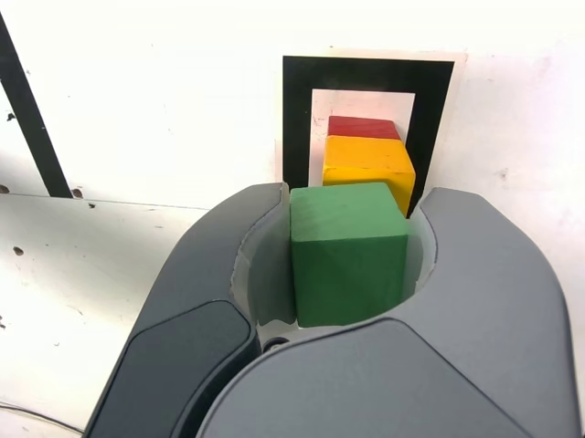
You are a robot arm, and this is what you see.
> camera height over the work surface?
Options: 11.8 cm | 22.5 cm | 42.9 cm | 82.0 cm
22.5 cm
